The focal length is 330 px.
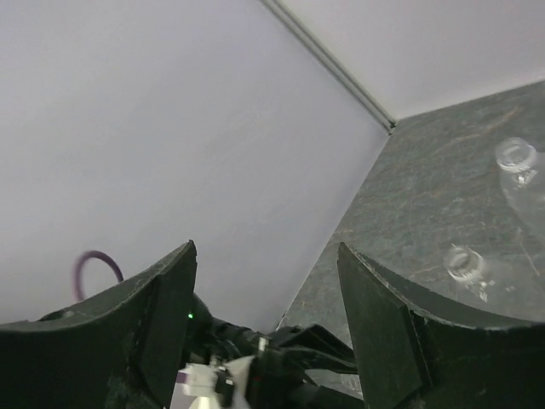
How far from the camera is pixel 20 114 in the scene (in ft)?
2.20

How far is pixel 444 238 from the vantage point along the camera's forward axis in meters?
0.59

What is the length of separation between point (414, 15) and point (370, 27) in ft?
0.37

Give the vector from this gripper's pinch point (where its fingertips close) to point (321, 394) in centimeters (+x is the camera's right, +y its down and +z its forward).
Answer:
(5.0, 15.9, 16.4)

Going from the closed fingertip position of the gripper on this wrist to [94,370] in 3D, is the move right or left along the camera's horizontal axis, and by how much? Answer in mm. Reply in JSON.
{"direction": "left", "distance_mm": 32}

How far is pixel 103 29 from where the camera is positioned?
724 mm

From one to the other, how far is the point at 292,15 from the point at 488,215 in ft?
2.25

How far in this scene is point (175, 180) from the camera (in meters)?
0.79

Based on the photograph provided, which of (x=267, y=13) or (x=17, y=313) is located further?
(x=267, y=13)

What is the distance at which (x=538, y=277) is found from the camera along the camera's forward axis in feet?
1.42

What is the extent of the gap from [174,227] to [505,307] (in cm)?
65.5

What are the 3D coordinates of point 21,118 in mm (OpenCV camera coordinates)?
(-508, -178, 670)

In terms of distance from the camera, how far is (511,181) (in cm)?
34.1

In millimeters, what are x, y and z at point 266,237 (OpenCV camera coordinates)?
(-11, 85, 888)

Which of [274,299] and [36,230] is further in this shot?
[274,299]

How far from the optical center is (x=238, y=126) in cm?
85.0

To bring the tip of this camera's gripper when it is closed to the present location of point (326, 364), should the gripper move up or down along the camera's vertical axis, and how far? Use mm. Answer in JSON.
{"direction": "down", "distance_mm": 123}

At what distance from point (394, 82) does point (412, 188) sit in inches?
12.75

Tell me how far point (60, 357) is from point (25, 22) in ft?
2.84

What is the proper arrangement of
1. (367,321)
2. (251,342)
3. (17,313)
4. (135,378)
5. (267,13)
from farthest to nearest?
(267,13)
(17,313)
(251,342)
(367,321)
(135,378)

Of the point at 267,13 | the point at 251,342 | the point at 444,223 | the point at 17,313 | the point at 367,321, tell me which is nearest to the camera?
the point at 367,321

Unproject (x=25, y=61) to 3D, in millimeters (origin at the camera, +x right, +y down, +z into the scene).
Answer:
(-501, -292, 671)

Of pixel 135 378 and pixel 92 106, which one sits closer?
pixel 135 378

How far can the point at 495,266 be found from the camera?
0.981ft

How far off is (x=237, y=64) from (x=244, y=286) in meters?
0.57

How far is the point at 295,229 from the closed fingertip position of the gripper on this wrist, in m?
0.78

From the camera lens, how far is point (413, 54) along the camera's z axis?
2.541 ft
